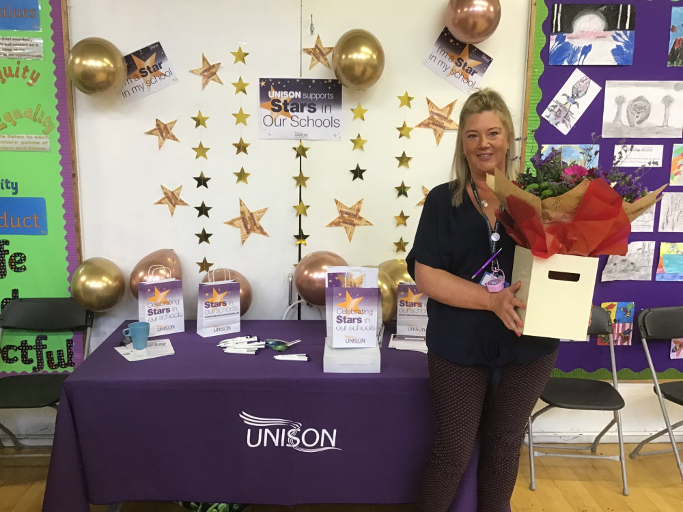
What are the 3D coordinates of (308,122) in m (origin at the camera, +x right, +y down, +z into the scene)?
(-0.17, -0.67, 2.40)

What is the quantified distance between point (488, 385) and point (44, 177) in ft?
7.47

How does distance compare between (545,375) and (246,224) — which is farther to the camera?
(246,224)

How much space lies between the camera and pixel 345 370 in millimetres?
1805

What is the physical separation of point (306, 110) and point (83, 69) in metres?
1.01

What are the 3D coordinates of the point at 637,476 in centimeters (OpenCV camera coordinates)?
(150, 112, 241)

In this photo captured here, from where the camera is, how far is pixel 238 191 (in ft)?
8.04

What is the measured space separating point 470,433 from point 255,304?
1375 millimetres

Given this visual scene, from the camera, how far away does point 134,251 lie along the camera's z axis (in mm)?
2465

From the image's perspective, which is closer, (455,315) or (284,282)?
(455,315)

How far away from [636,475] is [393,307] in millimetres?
1536

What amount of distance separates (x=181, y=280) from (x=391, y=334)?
1030 mm

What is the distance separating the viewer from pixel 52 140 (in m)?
2.35

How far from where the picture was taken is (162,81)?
7.70 feet

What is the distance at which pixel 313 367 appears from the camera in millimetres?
1849

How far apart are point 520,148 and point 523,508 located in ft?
5.67

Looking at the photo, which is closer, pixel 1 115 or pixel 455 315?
pixel 455 315

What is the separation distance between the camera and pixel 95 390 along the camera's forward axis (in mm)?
1716

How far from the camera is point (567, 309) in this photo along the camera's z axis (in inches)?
51.2

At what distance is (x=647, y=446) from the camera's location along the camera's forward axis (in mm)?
2688

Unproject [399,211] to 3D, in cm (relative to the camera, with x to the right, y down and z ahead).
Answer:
(31, -24, 250)
